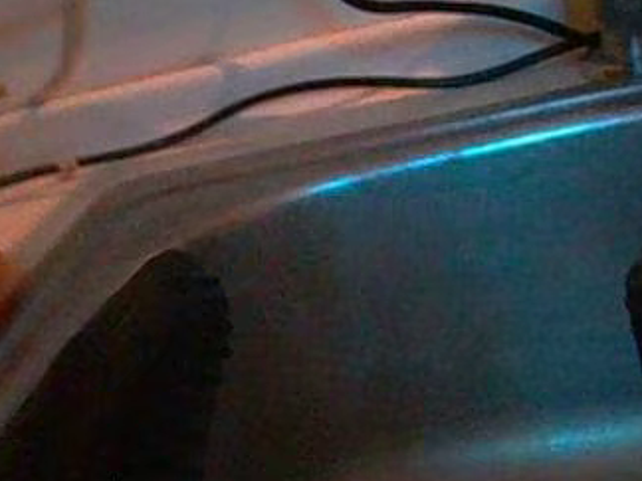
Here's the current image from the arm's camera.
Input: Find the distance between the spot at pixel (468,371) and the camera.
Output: Roughly 373 mm.
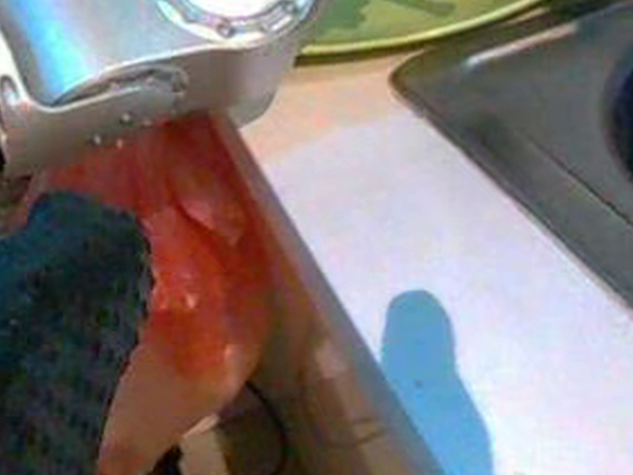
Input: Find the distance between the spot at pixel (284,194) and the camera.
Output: Roughly 320 mm.
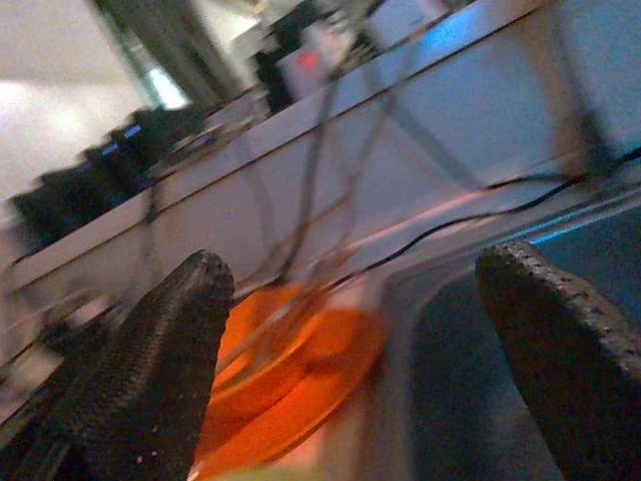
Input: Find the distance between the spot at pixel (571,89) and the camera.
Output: Roughly 414 mm.
